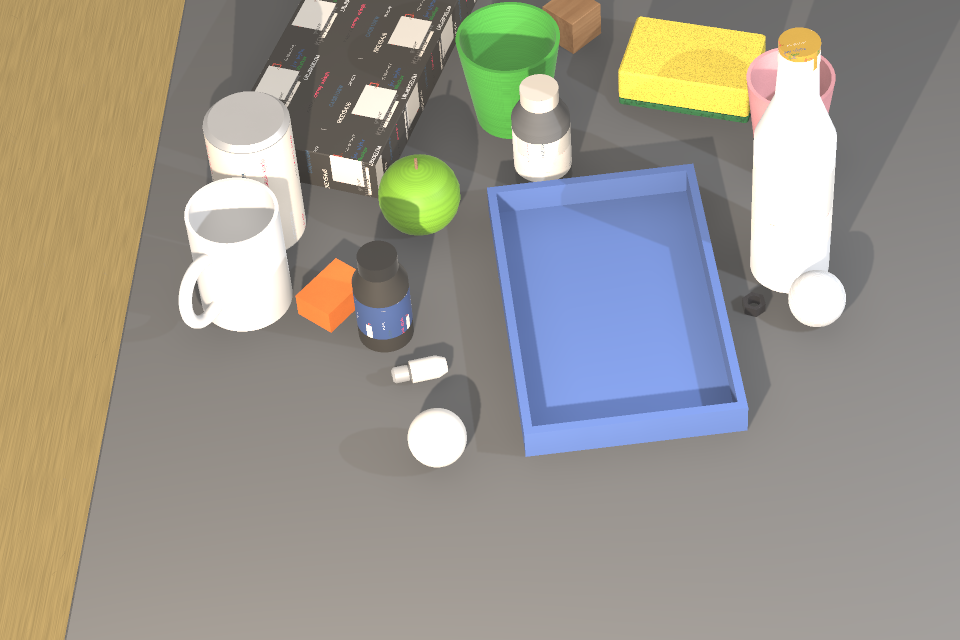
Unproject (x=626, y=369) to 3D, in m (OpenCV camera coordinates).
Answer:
(0.109, 0.037, 1.964)

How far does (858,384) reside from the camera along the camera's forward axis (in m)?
1.946

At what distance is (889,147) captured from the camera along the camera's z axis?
2103 mm

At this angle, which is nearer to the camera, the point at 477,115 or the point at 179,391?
the point at 179,391

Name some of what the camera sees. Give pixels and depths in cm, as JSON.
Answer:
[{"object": "can", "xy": [257, 151], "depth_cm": 197.4}, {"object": "tray", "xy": [614, 311], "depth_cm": 200.2}]

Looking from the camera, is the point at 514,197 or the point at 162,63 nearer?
the point at 514,197

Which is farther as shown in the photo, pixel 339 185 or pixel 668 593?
pixel 339 185

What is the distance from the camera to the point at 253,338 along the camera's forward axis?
2009 millimetres

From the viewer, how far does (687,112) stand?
213.8 cm

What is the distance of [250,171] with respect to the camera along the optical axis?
1.988 m

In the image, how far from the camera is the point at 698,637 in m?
1.808

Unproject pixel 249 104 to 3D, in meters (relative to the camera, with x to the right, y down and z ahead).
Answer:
(-0.174, -0.163, 2.001)

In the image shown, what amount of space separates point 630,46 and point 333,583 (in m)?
0.546

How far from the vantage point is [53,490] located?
3.083m

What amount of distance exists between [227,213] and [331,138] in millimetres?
125

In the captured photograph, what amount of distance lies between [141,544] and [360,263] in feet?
0.847

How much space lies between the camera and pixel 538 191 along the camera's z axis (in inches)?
81.23

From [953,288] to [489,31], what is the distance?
426 mm
